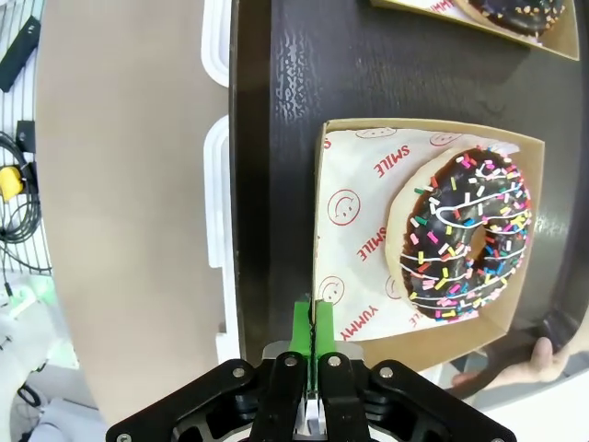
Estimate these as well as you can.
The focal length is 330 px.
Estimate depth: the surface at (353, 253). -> 161 mm
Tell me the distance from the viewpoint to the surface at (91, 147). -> 360 mm
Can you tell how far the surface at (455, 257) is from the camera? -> 142 mm
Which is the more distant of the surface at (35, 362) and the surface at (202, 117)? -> the surface at (35, 362)
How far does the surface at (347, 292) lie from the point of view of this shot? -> 167 mm
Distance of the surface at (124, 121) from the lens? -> 355 mm
